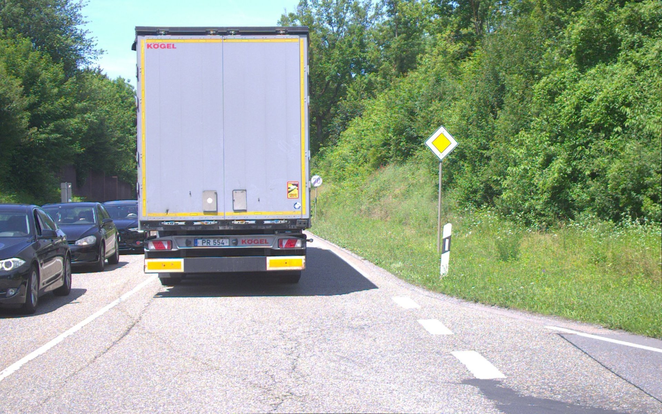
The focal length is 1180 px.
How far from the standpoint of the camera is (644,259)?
67.9ft

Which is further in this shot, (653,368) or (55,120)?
(55,120)

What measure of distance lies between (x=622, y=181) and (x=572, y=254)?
114 inches

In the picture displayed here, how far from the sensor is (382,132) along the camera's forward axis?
65462mm

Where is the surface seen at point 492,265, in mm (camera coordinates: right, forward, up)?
(3370, 24345, -1282)

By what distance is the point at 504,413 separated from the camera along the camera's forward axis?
8732mm

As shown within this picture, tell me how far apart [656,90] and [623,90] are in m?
0.74

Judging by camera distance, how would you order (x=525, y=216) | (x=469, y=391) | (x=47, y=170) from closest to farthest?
1. (x=469, y=391)
2. (x=525, y=216)
3. (x=47, y=170)

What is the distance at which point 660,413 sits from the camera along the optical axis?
8.63m

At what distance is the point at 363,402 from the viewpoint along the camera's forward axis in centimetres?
903

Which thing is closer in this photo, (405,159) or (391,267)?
(391,267)

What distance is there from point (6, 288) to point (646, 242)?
1178 centimetres

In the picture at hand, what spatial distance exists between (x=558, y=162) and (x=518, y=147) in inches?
100

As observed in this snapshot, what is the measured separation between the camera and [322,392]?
9455mm

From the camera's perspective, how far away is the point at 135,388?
31.4ft

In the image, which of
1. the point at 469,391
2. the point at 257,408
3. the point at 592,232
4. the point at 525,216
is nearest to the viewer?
the point at 257,408

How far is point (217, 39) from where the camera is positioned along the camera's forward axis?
1702 centimetres

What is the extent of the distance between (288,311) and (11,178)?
5946 centimetres

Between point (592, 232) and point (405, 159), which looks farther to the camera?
point (405, 159)

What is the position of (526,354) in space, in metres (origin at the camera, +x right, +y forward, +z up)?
(1.98, 11.80, -1.50)

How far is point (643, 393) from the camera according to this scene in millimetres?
9664

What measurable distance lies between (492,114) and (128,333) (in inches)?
986

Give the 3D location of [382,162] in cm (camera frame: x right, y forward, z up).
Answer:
(273, 6001, 202)
